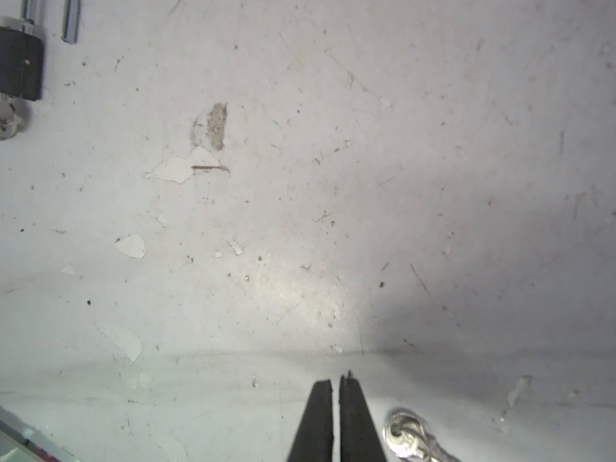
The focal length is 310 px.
Which is nearer the right edge of the frame, the chrome shackle seen at (71, 17) or the small silver key seen at (417, 444)?
=> The small silver key.
Where, left or right, would the small silver key seen at (417, 444) be in a left-right mirrored copy of the picture?
=> Left.
